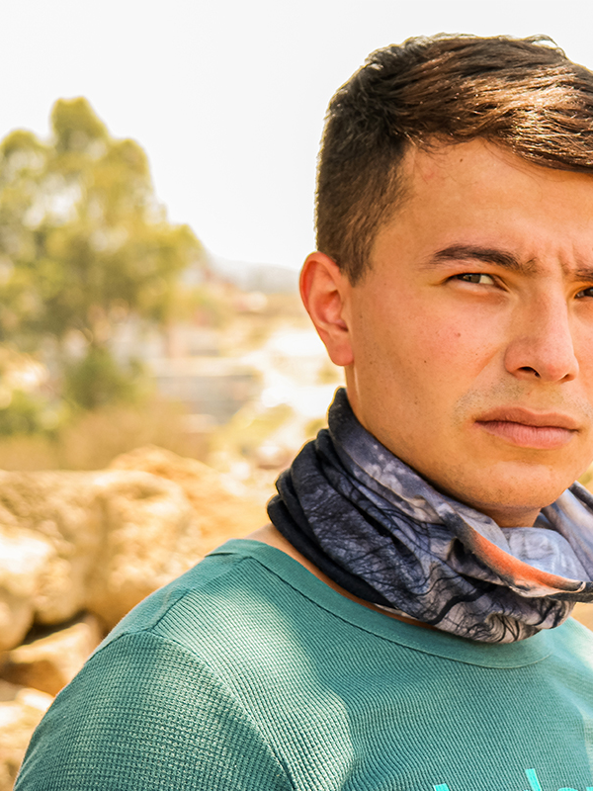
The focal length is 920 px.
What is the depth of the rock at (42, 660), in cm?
275.6
